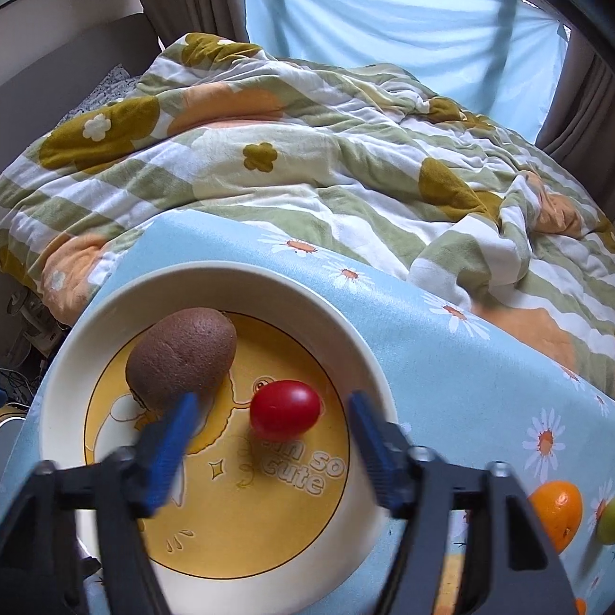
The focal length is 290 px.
<question>distance from camera to the cream plate?
A: 12.7 cm
B: 6.6 cm
C: 3.4 cm</question>
<answer>A: 12.7 cm</answer>
<question>Give me the range from the camera to the brown kiwi.
A: 13.3 cm
B: 25.7 cm
C: 49.5 cm</question>
<answer>A: 13.3 cm</answer>
<question>Planning a pinch grasp: is the red cherry tomato narrower than the 2 cm finger gap?
A: No
B: Yes</question>
<answer>A: No</answer>
<question>How far apart are the cream plate at (262,526) and the red cherry tomato at (285,408) in real space, point to point?
A: 13.8 cm
B: 7.0 cm
C: 3.5 cm</question>
<answer>B: 7.0 cm</answer>
